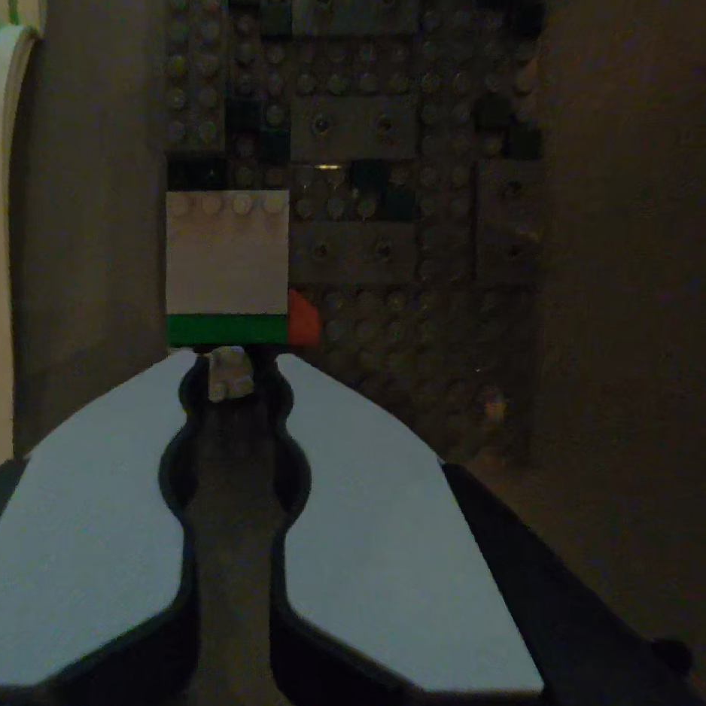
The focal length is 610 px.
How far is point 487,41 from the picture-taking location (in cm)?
18.0

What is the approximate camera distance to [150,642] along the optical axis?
6.2 centimetres

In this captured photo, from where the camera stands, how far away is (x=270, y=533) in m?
0.16

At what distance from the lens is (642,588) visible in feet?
0.58

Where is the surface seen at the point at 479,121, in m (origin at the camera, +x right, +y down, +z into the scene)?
(0.030, -0.060, 0.176)

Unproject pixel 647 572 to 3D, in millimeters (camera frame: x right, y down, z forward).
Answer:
(76, 61, 177)

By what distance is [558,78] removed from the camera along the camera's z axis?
0.18 meters

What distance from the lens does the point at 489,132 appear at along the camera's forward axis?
17.9cm

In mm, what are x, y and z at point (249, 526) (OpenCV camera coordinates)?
(-30, 49, 161)

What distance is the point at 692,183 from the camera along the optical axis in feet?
0.61

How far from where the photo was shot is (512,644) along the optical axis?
7.0 centimetres

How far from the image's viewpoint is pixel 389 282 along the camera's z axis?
169 mm
